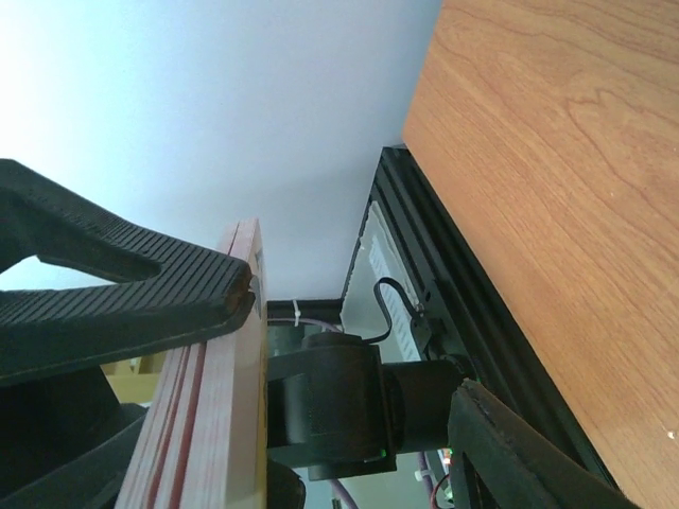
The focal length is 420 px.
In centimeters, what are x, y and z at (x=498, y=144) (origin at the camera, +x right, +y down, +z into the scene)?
(10.8, -7.4, 28.2)

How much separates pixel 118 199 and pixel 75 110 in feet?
0.366

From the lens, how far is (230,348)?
0.212 ft

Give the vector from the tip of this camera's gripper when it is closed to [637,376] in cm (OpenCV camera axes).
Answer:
(13.2, 2.1, 8.9)

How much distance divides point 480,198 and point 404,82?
209mm

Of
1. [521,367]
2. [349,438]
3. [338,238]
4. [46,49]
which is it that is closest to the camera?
[349,438]

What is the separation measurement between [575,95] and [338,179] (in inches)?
13.00

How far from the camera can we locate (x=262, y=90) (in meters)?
0.430

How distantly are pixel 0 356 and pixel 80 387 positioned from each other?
77 millimetres

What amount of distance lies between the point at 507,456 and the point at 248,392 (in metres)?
0.041

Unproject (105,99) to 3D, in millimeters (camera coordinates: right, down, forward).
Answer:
(-232, -153, 408)

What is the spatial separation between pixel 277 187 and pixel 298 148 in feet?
0.192

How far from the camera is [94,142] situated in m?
0.437

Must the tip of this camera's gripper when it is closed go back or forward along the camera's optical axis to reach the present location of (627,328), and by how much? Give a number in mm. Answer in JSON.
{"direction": "forward", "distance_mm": 93}

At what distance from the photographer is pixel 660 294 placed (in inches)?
6.88

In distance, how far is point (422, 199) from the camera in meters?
0.420

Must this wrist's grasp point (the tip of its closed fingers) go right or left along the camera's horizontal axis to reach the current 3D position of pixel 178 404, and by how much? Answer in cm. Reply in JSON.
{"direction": "left", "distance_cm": 2.4}

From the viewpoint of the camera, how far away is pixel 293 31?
0.396m

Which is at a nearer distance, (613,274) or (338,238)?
(613,274)

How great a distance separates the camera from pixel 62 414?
0.391ft

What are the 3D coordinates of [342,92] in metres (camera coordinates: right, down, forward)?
(0.002, -0.173, 0.446)

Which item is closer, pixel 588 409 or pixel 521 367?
pixel 588 409

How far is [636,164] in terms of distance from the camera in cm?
18.6

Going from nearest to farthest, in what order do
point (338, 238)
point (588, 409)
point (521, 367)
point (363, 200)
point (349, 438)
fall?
point (588, 409) < point (349, 438) < point (521, 367) < point (363, 200) < point (338, 238)

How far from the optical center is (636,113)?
187 millimetres

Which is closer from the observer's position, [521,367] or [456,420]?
[456,420]

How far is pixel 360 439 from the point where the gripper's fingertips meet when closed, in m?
0.163
